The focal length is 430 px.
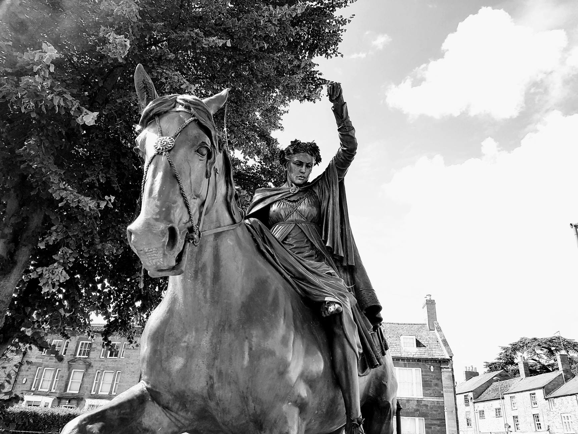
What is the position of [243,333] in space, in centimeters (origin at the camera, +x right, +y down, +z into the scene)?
(-29, 73, 273)

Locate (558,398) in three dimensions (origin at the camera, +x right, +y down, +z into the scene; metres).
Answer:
(29.89, 20.12, 47.72)

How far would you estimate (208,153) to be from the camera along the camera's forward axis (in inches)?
104

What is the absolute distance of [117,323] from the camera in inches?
488

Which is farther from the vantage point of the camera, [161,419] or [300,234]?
[300,234]

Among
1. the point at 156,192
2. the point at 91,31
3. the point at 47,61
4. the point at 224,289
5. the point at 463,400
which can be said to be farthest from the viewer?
the point at 463,400

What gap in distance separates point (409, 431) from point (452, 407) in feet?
12.2

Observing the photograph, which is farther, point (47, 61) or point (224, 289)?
point (47, 61)

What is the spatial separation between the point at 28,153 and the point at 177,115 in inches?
267

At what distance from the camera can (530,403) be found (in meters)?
53.2

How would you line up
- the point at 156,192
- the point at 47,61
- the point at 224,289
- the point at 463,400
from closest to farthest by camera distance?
the point at 156,192 < the point at 224,289 < the point at 47,61 < the point at 463,400

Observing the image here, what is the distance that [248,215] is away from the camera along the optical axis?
15.0 ft

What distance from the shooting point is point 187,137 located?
2.53m

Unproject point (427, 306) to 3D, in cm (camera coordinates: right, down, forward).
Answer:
(1303, 841, 4044)

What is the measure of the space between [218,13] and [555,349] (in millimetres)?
89820

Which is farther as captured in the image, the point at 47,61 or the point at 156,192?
the point at 47,61

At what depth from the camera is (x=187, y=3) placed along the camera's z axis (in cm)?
1032

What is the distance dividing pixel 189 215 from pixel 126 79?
31.1 feet

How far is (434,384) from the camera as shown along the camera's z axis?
33.3m

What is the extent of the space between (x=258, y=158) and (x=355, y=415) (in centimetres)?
1160

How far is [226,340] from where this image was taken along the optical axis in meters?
2.70

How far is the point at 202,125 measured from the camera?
2641mm

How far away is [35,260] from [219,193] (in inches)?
368
